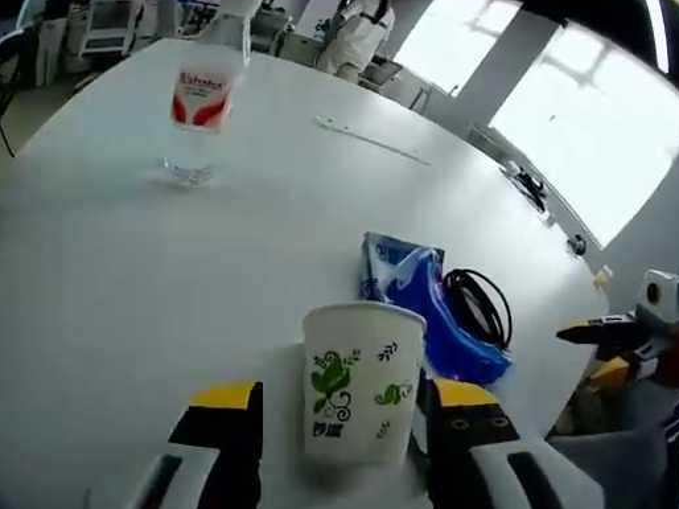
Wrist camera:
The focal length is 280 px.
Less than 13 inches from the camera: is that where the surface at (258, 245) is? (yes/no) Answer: Yes
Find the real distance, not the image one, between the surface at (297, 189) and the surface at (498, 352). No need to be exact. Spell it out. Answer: Ten inches
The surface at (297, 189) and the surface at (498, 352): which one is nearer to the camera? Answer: The surface at (498, 352)
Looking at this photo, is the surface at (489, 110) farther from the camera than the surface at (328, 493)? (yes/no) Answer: Yes
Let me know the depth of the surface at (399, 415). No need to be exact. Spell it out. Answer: Four inches
